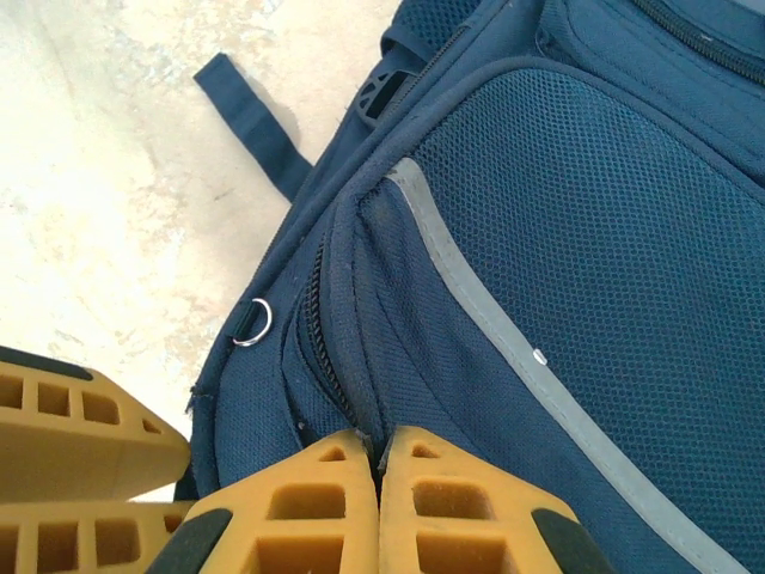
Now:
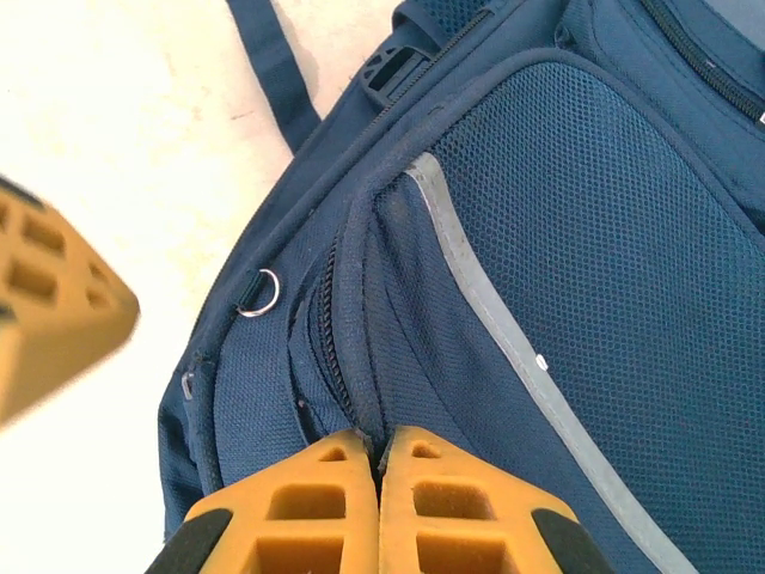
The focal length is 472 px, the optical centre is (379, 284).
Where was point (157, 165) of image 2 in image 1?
[148, 255]
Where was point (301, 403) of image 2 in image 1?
moved
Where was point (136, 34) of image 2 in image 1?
[119, 133]
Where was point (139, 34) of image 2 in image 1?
[122, 132]
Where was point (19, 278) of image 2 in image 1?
out of view
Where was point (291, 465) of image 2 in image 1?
on the gripper
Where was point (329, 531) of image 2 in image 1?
on the gripper
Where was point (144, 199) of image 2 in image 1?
[139, 290]
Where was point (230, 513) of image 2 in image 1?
on the gripper
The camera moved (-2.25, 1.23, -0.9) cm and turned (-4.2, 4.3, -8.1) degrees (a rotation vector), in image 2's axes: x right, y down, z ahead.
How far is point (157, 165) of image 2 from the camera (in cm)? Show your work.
Match in image 1: (148, 255)
Lens distortion: small
With the camera's turn undone = (148, 255) rotated by (4.2, -4.3, 8.1) degrees = (109, 182)
Parallax in x = 109 − 157 = -48 px
Pixels from centre = 109 − 379 = -270 px
Depth = (focal length × move right − pixels from centre × move ahead) / parallax = (472 × (-2.25) − (-270) × (-0.9)) / (-48) = (-1062 − 243) / (-48) = -1305 / (-48) = 27.2 cm
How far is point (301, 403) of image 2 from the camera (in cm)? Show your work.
Match in image 1: it moved, so can't triangulate
Estimated depth ≈ 11.6 cm
